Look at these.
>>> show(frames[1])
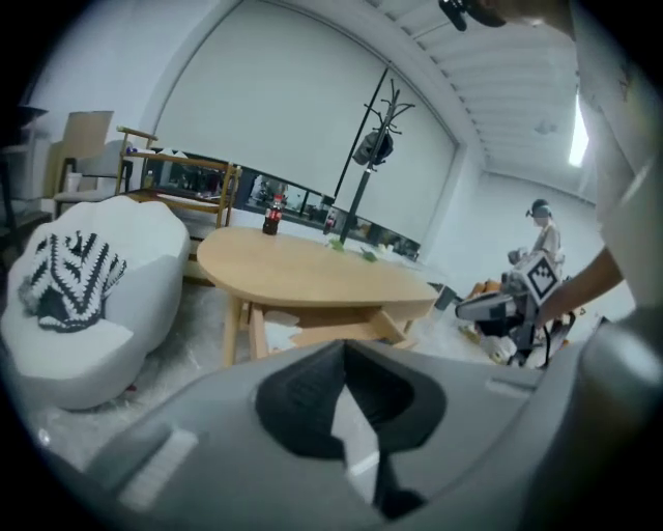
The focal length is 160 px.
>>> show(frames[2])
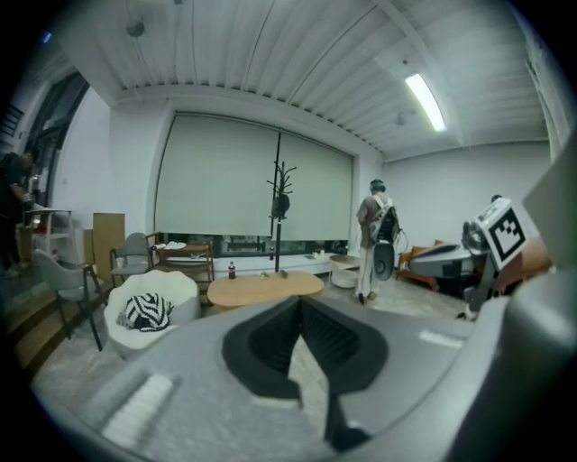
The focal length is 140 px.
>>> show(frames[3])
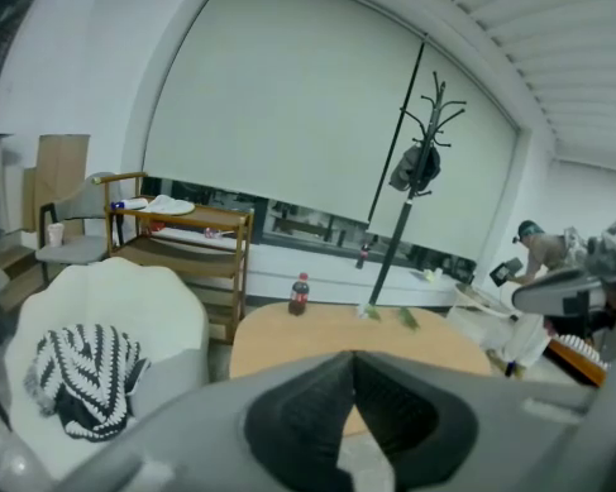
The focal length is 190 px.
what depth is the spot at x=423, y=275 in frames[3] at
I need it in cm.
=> 161.4
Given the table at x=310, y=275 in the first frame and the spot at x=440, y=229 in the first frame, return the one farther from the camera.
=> spot at x=440, y=229 in the first frame
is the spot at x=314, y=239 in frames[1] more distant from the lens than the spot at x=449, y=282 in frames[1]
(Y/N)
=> N.
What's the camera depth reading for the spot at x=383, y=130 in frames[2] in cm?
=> 191.8
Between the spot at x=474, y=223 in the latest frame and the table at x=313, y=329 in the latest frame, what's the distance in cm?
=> 209.9
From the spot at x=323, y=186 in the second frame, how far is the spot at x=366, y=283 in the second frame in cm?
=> 172.3
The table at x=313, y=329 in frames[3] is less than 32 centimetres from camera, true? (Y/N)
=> N.
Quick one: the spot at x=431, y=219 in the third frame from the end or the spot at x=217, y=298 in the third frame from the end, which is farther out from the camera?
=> spot at x=431, y=219 in the third frame from the end
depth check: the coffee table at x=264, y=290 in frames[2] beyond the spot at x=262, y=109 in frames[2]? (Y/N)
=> N.
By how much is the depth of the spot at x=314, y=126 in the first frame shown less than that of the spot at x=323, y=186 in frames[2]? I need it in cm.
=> 130.7
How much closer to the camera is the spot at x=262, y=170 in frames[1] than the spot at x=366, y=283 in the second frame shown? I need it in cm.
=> 45.9
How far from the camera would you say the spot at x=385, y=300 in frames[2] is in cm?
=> 148.6
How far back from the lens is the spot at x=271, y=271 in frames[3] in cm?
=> 124.2
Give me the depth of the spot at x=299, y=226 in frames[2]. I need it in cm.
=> 223.0
